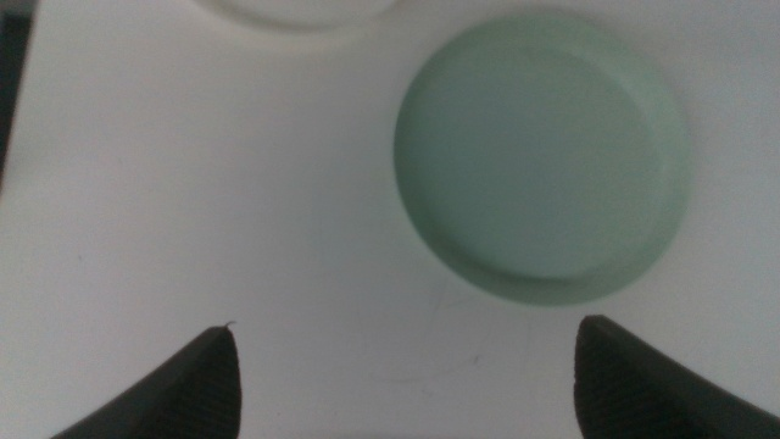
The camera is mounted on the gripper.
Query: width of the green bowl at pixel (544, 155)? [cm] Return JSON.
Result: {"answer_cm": 18.9}
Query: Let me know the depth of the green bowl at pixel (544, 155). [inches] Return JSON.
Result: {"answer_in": 13.8}
